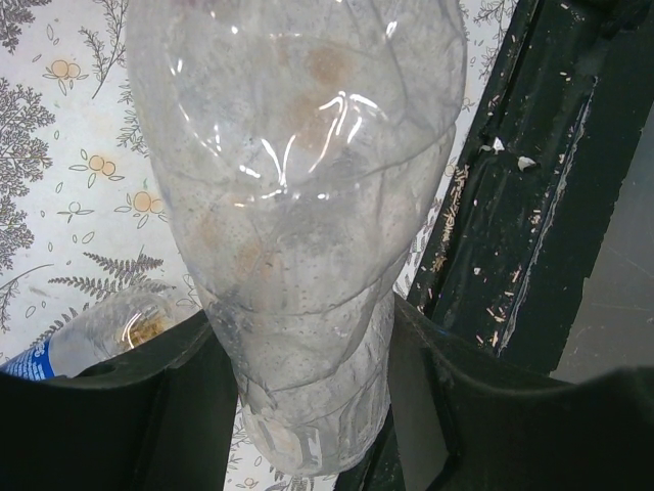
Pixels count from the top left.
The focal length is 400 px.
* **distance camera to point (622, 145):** 320 mm
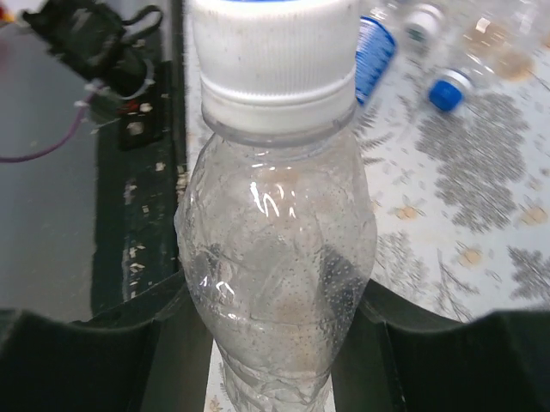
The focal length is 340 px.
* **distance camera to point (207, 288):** 85 mm
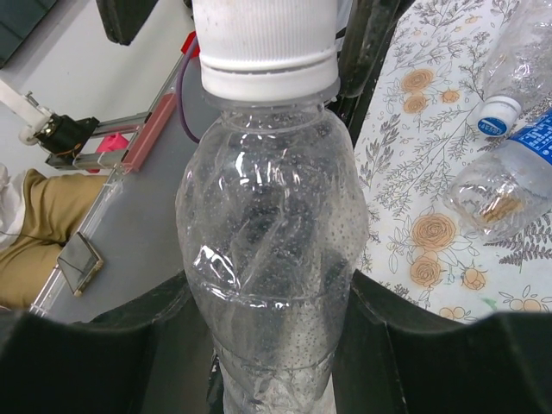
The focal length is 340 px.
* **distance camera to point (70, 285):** 620 mm
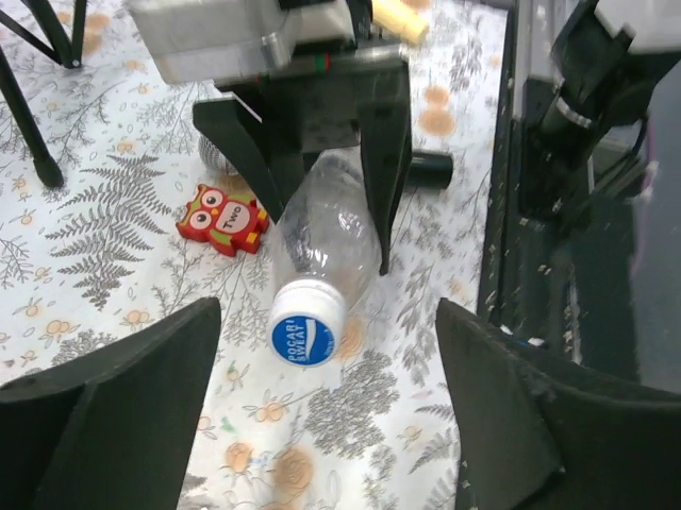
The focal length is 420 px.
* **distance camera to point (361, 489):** 290 mm
